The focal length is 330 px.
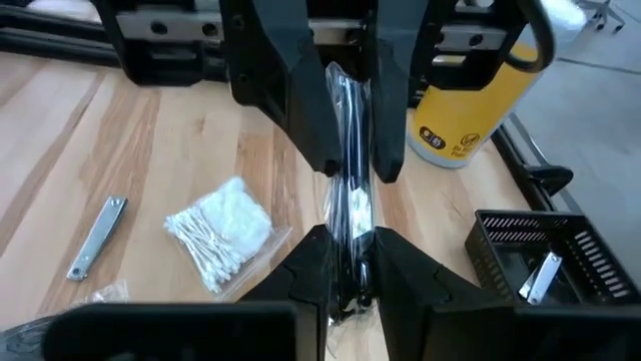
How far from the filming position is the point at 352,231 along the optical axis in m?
0.10

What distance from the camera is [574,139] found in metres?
2.34

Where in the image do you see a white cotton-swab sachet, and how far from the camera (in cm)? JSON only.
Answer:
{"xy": [221, 236], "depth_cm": 30.4}

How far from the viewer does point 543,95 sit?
2677 mm

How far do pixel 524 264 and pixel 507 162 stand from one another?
17.6 centimetres

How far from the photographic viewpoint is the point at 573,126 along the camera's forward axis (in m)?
2.46

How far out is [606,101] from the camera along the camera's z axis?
9.419ft

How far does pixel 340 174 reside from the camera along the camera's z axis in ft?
0.34

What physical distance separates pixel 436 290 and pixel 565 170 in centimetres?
51.1

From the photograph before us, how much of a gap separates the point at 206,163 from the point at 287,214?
0.367ft

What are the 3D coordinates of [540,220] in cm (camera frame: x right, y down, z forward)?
(25.3, 4.4, 37.3)

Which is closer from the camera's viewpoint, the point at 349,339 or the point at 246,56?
the point at 246,56

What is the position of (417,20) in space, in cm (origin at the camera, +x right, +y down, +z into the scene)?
(3.5, -5.9, 11.9)

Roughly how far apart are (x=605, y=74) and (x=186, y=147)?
14.137 ft

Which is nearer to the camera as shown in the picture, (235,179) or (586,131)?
(235,179)

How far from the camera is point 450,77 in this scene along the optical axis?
17.3cm

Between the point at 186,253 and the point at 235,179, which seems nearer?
the point at 186,253

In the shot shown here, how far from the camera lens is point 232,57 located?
13.2 centimetres
